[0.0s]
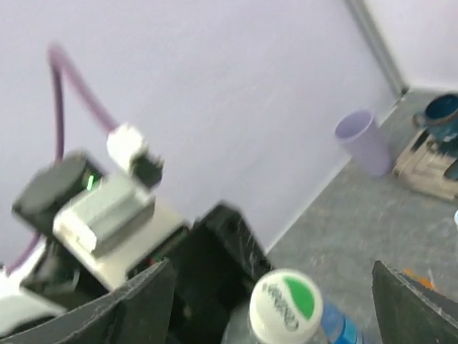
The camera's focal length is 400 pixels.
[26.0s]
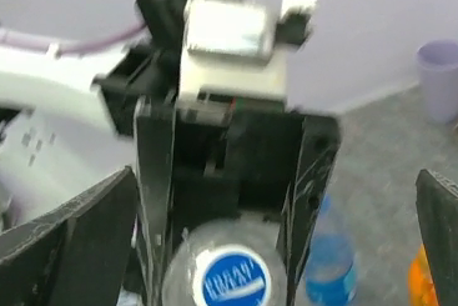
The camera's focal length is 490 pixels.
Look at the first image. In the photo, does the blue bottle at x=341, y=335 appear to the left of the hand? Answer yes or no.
No
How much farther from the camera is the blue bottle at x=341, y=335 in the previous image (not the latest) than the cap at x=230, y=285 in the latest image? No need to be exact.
351mm
